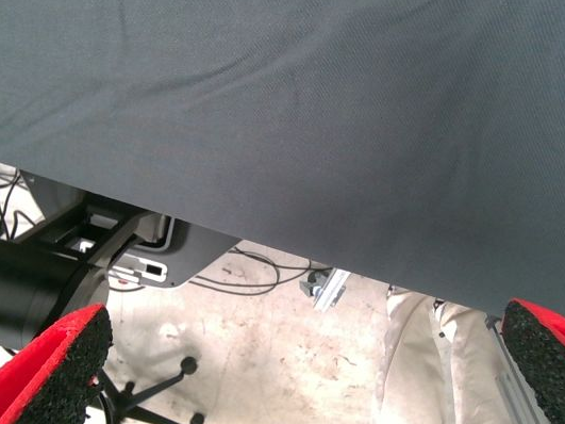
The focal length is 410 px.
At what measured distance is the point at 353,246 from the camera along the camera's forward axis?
22.2 centimetres

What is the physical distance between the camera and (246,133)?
19.2 cm

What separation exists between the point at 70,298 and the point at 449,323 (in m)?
1.13

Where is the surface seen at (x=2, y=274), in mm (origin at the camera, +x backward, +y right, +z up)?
(-467, -328, -73)

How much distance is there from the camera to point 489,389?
0.94 m

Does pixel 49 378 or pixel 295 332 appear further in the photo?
pixel 295 332

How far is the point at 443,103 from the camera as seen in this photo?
17.8 centimetres

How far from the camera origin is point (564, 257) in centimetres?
21.4

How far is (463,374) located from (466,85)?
1011 mm

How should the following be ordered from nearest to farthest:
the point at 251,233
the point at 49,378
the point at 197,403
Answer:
the point at 49,378, the point at 251,233, the point at 197,403

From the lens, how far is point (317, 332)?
1.65m

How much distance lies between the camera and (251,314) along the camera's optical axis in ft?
5.32

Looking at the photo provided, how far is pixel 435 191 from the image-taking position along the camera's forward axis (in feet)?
0.66

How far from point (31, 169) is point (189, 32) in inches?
4.48

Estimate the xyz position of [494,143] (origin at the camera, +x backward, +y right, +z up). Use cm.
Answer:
(-18.6, 9.5, 3.1)

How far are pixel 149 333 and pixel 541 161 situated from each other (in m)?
1.79

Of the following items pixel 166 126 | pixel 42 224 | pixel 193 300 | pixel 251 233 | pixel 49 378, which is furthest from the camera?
pixel 193 300

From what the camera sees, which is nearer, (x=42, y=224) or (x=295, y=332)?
(x=42, y=224)

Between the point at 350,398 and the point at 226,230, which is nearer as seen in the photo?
the point at 226,230

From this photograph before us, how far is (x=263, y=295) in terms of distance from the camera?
1.55m

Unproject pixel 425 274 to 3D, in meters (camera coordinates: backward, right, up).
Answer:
(-0.227, 0.078, -0.034)

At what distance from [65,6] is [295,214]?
13.8 cm

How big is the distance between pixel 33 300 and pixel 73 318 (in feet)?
1.49
